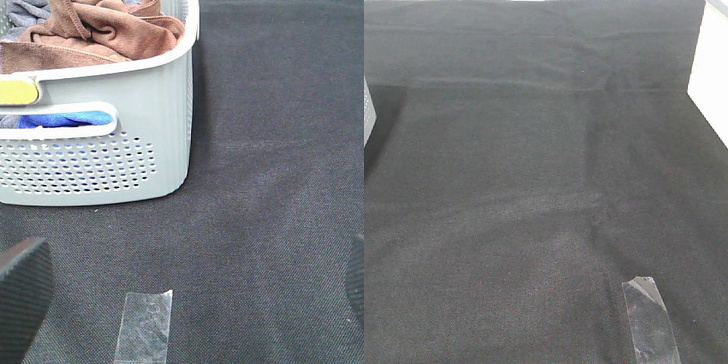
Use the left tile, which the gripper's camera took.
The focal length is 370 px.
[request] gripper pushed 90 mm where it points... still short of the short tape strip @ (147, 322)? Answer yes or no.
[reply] Yes.
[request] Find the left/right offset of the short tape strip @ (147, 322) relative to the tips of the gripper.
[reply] Left by 2 in.
